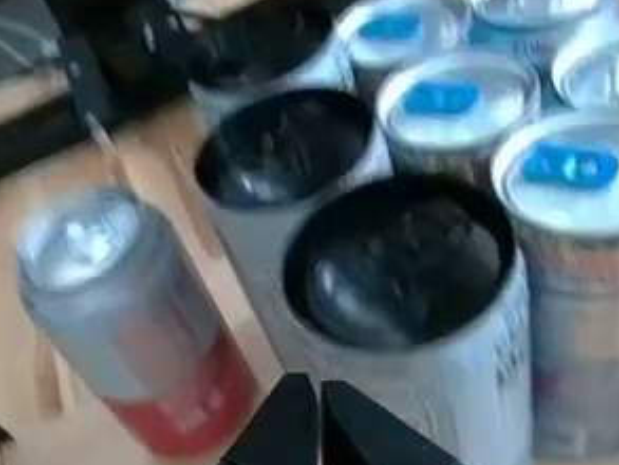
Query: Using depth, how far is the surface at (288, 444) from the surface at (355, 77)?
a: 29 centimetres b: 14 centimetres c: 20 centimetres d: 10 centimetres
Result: c
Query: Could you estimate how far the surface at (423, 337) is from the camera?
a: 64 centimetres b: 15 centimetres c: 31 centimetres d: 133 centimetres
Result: b
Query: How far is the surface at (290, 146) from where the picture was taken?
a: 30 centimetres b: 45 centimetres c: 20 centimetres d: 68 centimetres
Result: c
